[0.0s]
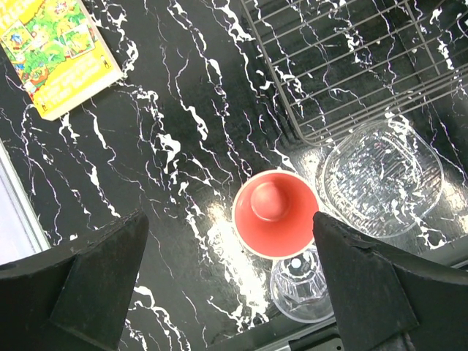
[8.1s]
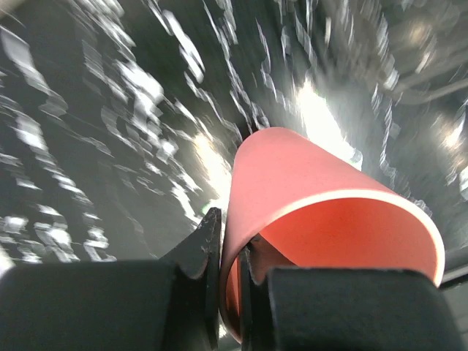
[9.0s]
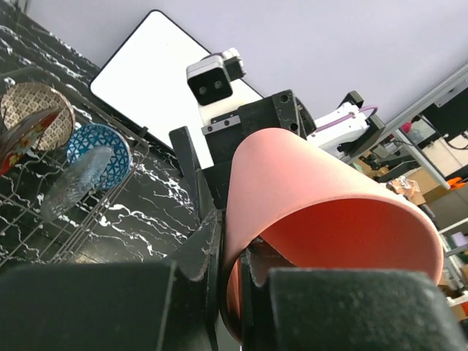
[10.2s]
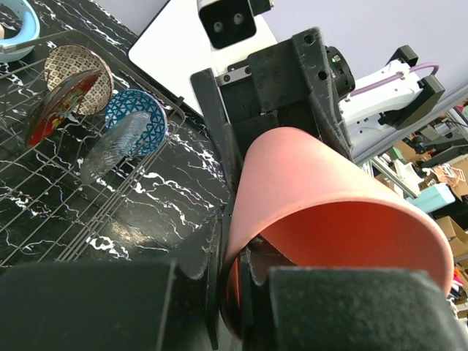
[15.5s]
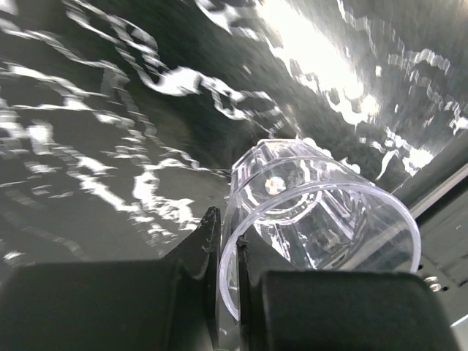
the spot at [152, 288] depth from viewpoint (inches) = 1.7
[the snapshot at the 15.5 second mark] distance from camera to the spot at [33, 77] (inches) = 7.0
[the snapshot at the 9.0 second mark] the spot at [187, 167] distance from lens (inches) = 11.6
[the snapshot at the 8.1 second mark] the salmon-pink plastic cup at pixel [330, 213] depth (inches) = 6.8
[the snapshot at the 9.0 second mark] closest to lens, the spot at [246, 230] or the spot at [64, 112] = spot at [246, 230]
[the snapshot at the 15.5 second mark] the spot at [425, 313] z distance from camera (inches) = 1.2
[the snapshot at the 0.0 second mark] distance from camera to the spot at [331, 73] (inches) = 15.5
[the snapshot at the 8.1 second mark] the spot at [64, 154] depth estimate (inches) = 11.1
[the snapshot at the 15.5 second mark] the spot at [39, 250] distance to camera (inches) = 9.1
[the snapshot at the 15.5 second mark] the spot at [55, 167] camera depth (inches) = 8.0
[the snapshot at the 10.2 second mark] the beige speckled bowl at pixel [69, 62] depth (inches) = 19.8
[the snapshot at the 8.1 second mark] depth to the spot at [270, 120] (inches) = 10.5
